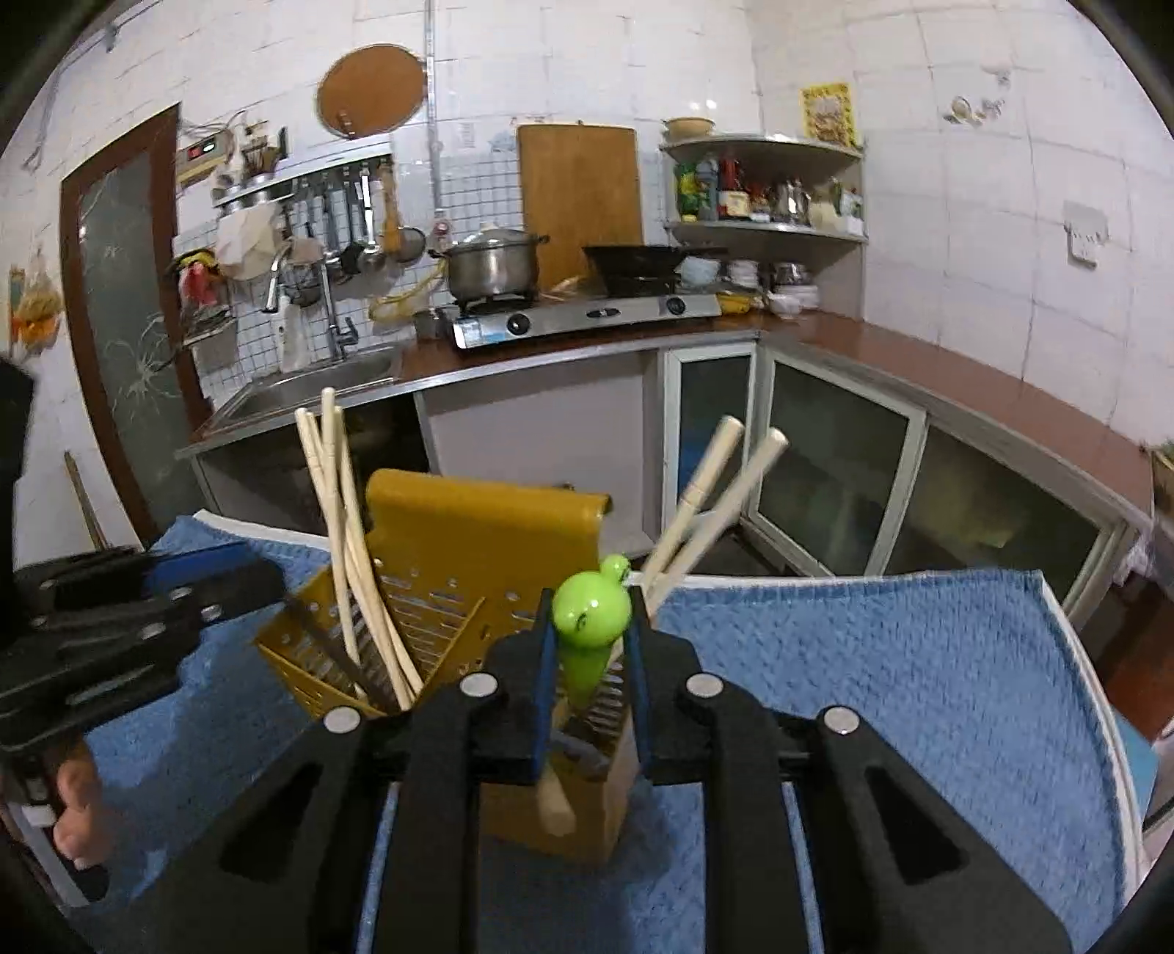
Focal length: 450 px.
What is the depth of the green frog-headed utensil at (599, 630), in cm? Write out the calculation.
Actual size ≈ 1.6 cm
Opposite edges: (558, 633), (624, 629)
Size in the image = √((624 − 558)² + (633 − 629)²) = 66 px
Depth = focal length × actual size / size in the image = 450 × 1.6 / 66 = 10.9 cm
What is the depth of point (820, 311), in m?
1.441
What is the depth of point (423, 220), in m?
1.177
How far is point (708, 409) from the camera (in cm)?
121.4
